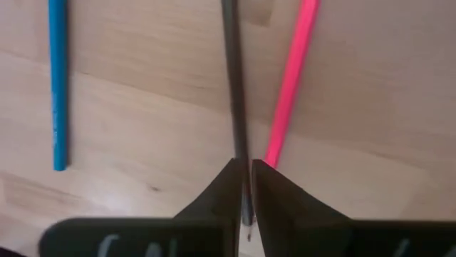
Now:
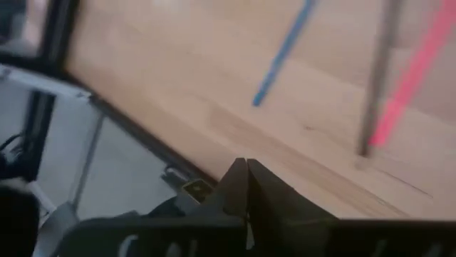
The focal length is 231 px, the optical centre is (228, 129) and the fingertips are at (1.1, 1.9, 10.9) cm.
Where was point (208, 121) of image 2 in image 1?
[5, 196]
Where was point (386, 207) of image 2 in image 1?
out of view
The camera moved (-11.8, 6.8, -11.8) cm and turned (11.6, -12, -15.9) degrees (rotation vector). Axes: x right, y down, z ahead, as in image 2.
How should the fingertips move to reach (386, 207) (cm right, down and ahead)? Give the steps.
Match in image 1: out of view, so can't triangulate
Depth ≈ 23.4 cm
Right of the camera ≈ 16.2 cm
Down from the camera ≈ 8.0 cm
From the fingertips = (right, down, depth) - fingertips = (16.2, 8.0, 23.4) - (1.1, 1.9, 10.9) = (15.1, 6.1, 12.5) cm
Between the fingers? no
